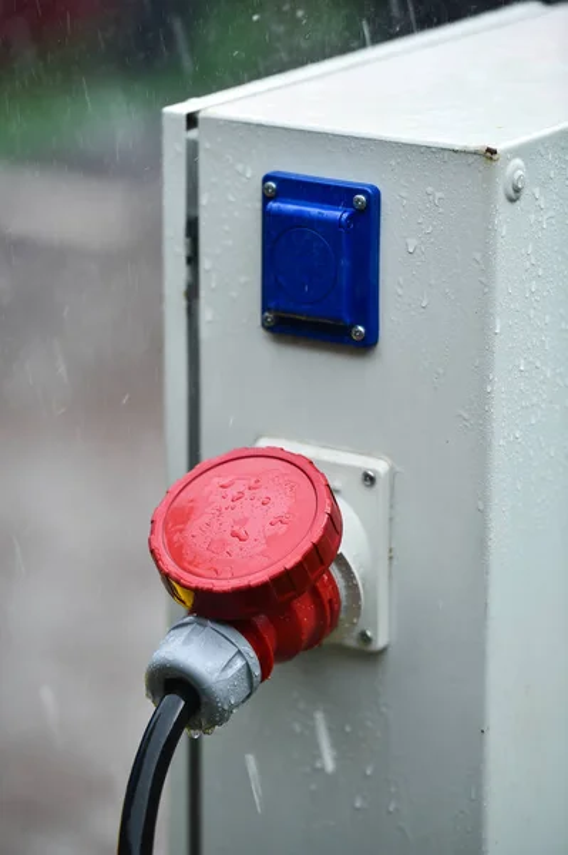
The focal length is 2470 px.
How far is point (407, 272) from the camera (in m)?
0.993
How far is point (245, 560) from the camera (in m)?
0.969
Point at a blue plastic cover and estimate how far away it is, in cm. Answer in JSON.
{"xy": [321, 260], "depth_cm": 99.9}
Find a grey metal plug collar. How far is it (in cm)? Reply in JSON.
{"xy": [205, 669], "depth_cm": 96.6}
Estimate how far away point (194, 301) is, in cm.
105.9
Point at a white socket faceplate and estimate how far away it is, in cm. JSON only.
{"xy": [359, 537], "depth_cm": 103.4}
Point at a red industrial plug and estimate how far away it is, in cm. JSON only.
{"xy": [252, 550], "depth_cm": 97.2}
